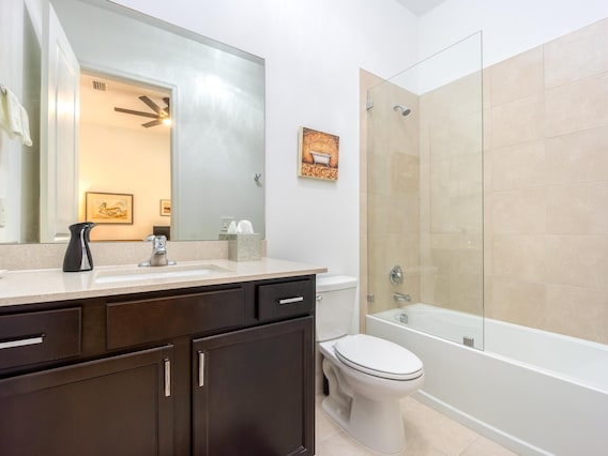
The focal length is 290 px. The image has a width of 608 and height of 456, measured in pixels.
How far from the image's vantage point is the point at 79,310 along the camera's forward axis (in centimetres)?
76

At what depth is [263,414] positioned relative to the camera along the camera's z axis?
1.08 metres

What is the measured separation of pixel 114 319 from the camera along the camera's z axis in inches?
31.7

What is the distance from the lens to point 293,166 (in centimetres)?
180

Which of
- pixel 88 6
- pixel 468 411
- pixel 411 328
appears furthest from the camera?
pixel 411 328

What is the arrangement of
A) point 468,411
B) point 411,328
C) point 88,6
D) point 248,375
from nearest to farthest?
point 248,375 → point 88,6 → point 468,411 → point 411,328

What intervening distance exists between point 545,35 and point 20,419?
2959 mm

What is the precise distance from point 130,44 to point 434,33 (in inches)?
91.2

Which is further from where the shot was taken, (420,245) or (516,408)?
(420,245)

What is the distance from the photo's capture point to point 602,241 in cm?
158

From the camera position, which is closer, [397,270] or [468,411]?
[468,411]

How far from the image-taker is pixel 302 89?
1837 millimetres

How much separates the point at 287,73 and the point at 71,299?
5.26 ft

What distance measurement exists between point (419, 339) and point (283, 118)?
162 cm

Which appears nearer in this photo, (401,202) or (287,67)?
(287,67)

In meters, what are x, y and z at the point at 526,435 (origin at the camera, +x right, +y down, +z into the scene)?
(1.04, 0.97, 1.36)

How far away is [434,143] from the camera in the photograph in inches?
87.0

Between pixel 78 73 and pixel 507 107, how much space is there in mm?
2456

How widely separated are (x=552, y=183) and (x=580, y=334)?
0.89 metres

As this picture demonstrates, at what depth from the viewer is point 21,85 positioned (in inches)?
44.2

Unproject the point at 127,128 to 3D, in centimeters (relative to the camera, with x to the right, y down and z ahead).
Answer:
(-77, -44, 128)

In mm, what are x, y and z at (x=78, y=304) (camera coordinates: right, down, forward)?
(-594, 202, 767)

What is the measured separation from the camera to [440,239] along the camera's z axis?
2123mm
